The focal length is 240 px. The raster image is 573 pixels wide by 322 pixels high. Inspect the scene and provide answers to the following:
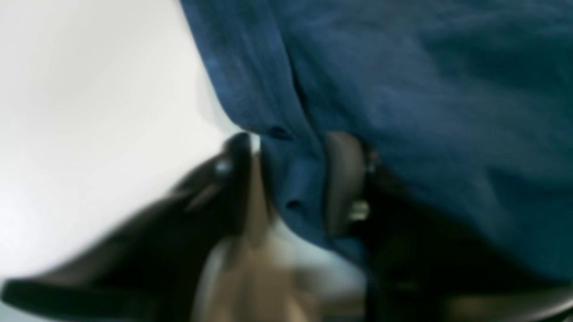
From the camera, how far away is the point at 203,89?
0.122m

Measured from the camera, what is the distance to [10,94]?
0.339 ft

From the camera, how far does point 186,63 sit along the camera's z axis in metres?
0.123

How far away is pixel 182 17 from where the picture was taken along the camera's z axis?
0.412ft

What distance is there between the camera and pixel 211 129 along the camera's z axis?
120mm
